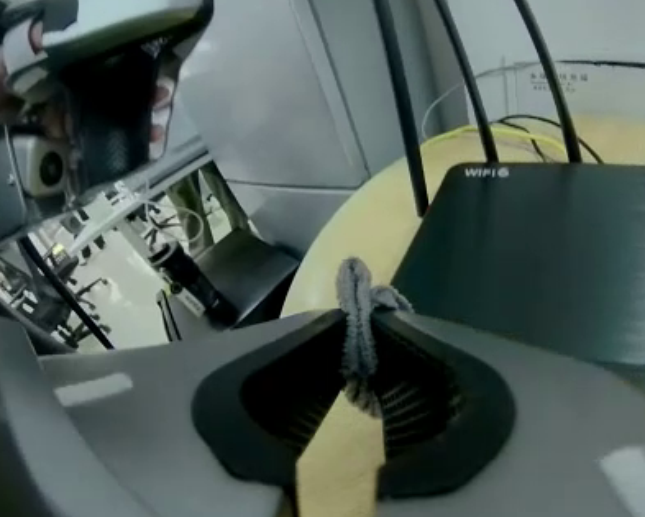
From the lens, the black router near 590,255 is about 91 mm away.
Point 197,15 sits 71 mm from the camera.
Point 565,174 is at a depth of 126 mm.
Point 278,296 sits 607 mm from the camera.
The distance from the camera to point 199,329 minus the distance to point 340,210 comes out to 290 mm.
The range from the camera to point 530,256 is 111 mm.
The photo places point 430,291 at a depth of 131 mm.
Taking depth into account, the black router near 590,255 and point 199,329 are 683 mm apart.
